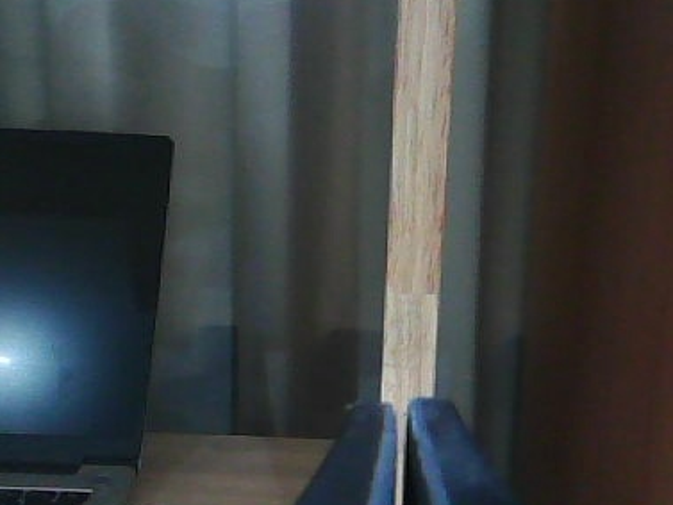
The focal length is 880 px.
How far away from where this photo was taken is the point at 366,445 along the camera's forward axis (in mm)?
100

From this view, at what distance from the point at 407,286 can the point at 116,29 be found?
425mm

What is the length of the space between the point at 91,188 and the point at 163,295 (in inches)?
4.26

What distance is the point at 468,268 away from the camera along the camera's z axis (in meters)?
0.708

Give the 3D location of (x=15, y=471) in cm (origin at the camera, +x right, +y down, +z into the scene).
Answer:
(-19.2, 13.2, 54.8)

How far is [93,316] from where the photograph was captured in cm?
56.8

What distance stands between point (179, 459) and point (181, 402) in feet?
0.293

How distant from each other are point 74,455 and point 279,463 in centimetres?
13.0

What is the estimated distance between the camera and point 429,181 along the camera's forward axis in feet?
0.943

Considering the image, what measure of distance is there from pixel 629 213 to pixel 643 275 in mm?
47

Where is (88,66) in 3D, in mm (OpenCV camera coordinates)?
(-177, -133, 645)

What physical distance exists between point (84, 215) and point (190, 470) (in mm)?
178

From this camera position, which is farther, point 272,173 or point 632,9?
point 272,173

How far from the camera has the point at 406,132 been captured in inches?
11.26

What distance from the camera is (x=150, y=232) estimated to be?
23.11 inches

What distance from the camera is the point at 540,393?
0.711 meters

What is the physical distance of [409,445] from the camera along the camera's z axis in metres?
0.103

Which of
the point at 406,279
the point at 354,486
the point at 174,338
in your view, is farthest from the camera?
the point at 174,338

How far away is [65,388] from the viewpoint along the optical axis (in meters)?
0.558

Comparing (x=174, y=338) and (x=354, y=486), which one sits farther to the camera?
(x=174, y=338)

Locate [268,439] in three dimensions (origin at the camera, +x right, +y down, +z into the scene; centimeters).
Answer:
(-4.8, 13.3, 63.3)

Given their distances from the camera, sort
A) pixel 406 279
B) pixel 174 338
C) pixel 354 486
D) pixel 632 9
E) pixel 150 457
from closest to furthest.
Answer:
1. pixel 354 486
2. pixel 406 279
3. pixel 632 9
4. pixel 150 457
5. pixel 174 338

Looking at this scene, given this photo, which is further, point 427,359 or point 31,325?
point 31,325
